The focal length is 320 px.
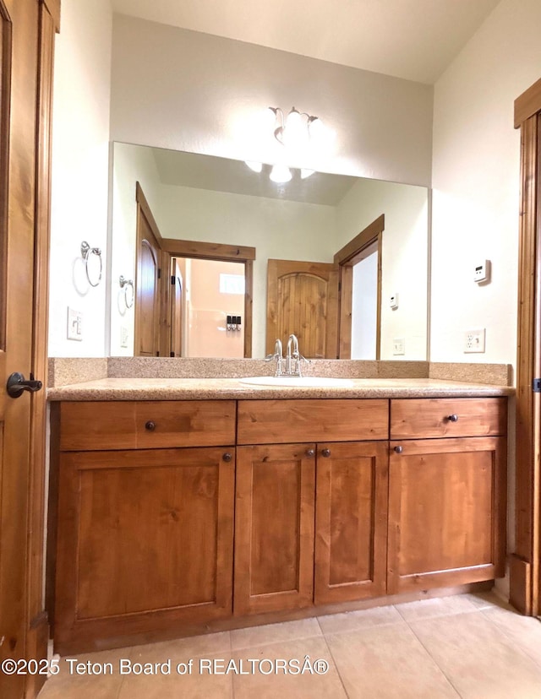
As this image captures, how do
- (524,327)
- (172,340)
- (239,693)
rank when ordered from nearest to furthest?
(239,693)
(524,327)
(172,340)

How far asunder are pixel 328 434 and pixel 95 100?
1.64 metres

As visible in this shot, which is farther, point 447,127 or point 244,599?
point 447,127

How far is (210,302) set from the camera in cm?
165

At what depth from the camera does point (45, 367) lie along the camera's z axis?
964 mm

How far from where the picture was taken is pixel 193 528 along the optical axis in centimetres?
107

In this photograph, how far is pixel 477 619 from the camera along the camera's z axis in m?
1.25

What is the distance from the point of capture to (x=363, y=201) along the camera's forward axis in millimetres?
1791

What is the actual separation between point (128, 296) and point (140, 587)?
1.16 metres

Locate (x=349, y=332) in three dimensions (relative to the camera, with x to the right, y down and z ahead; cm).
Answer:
(43, -9, 177)

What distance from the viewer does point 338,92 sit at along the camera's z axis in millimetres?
1735

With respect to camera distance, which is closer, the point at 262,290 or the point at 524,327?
the point at 524,327

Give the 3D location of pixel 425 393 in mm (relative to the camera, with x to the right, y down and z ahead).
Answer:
(592, 170, 1237)

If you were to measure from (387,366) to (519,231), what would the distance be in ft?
2.75

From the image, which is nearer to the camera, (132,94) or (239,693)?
(239,693)

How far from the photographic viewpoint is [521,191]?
1.32 metres

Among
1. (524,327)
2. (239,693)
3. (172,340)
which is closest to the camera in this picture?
(239,693)

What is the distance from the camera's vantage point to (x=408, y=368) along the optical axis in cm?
183

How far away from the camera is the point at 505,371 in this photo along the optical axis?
4.53 ft

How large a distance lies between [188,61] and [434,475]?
2168mm

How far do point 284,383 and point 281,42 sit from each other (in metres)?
1.69

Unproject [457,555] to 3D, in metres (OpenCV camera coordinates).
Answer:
(0.75, 0.82, 1.29)

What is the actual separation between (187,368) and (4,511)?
858 mm
